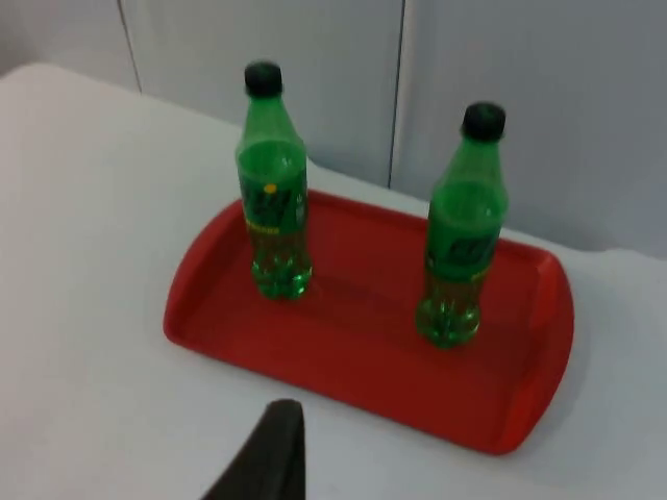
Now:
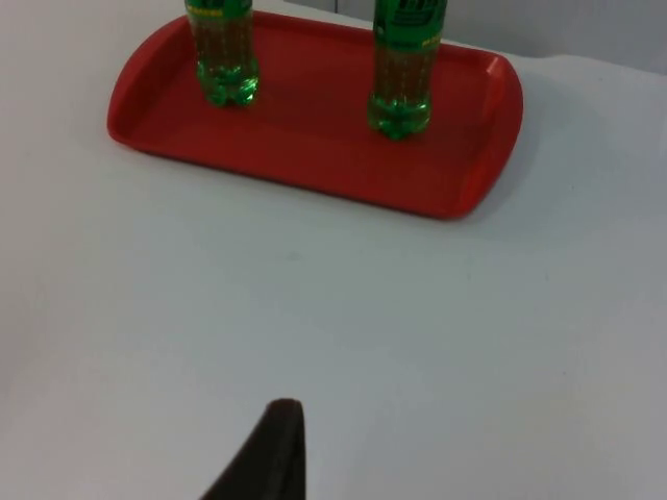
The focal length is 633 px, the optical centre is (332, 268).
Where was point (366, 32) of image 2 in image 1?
[418, 219]
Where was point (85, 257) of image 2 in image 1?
[130, 478]
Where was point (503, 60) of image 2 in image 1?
[555, 262]
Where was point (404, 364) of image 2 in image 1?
out of view
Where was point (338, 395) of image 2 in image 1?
out of view
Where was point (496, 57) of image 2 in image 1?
[548, 257]
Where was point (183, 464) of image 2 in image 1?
out of view
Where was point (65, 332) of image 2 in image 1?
out of view
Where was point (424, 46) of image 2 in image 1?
[474, 279]
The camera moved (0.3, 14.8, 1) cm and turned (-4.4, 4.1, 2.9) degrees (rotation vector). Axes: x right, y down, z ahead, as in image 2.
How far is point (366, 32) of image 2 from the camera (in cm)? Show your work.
In image 1: (418, 219)
Lens distortion: small
With the camera's turn undone = (418, 219) rotated by (4.4, -4.1, -2.9) degrees = (369, 167)
Disparity in y = 167 − 32 = 135 px
Pixels from centre = 167 − 268 = -101 px
Depth = (focal length × move down − pixels from centre × move ahead) / disparity = (633 × 14.8 − (-101) × 1) / 135 = (9368.4 − (-101)) / 135 = 9469.4 / 135 = 70.1 cm
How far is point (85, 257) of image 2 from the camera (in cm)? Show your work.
In image 1: (130, 478)
Lens distortion: small
With the camera's turn undone = (130, 478) rotated by (4.4, -4.1, -2.9) degrees = (94, 441)
Disparity in y = 441 − 257 = 184 px
Pixels from centre = 441 − 268 = 173 px
Depth = (focal length × move down − pixels from centre × move ahead) / disparity = (633 × 14.8 − 173 × 1) / 184 = (9368.4 − 173) / 184 = 9195.4 / 184 = 50.0 cm
